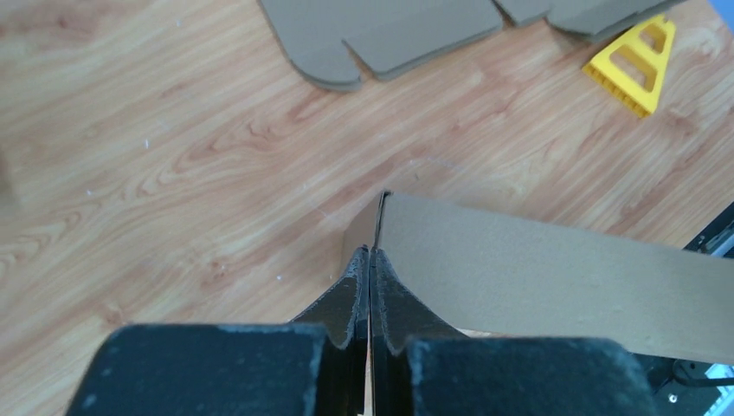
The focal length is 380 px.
Taking the spot at pixel column 154, row 298 as the closer one, how much farther is the spot at pixel column 566, row 42?
approximately 11.6 centimeters
Please estimate how far the spot at pixel column 502, row 284 lies from the spot at pixel column 154, row 298.
approximately 30.0 centimeters
Looking at this photo, what's the depth of the spot at pixel column 32, row 267?
approximately 31.3 centimeters
Quick one: the spot at pixel column 502, row 284 or the spot at pixel column 78, row 315, which is farther out from the camera?
the spot at pixel column 78, row 315
